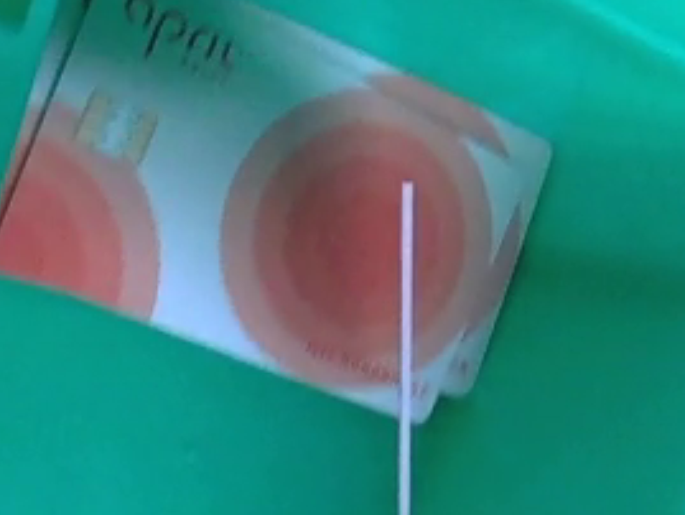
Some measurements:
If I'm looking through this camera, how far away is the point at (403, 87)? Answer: 18.8 centimetres
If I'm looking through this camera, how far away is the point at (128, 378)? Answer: 18.4 centimetres
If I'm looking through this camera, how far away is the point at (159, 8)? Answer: 17.0 centimetres
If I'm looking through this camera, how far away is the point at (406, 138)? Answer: 18.9 centimetres
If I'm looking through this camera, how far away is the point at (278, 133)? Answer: 18.0 centimetres
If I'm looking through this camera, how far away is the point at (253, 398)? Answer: 19.3 centimetres
